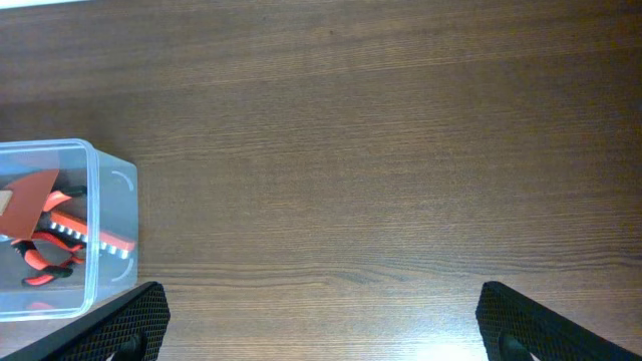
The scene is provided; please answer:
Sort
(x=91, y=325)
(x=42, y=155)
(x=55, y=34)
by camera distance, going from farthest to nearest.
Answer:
1. (x=55, y=34)
2. (x=42, y=155)
3. (x=91, y=325)

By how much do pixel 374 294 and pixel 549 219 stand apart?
23.6 centimetres

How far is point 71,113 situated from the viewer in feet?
1.51

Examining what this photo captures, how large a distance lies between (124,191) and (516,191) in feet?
1.61

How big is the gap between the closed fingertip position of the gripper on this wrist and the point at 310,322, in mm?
341

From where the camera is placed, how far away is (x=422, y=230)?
409 mm

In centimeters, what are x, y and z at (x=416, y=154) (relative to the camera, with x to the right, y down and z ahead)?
(12.8, -3.2, 42.1)

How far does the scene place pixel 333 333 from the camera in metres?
0.40

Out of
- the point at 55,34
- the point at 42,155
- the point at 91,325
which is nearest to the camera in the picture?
the point at 91,325

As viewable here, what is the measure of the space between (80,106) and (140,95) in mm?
90

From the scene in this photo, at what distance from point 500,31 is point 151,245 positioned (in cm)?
54.7

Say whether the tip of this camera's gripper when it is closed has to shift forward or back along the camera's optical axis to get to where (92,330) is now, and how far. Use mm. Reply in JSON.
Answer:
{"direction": "back", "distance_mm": 28}

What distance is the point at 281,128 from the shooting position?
43.7cm

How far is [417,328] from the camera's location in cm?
39.5

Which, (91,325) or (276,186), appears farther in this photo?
(276,186)

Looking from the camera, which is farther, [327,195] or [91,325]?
[327,195]

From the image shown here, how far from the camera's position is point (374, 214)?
0.41m

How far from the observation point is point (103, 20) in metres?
0.47

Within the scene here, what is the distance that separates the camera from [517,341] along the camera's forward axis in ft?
0.25

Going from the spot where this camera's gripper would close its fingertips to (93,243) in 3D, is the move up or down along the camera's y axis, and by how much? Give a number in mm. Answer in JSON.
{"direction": "down", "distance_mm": 31}

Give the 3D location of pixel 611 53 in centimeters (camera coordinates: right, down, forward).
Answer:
(38.4, -16.5, 42.3)

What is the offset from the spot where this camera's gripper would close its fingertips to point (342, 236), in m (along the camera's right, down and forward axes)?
(0.031, 0.037, 0.319)

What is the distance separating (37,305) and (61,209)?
127 millimetres

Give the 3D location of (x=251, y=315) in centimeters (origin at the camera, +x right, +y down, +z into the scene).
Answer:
(-8.4, 17.2, 40.9)

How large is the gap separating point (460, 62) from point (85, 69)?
1.734 feet

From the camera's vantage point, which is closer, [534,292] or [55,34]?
[534,292]

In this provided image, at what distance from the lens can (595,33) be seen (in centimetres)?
42.8
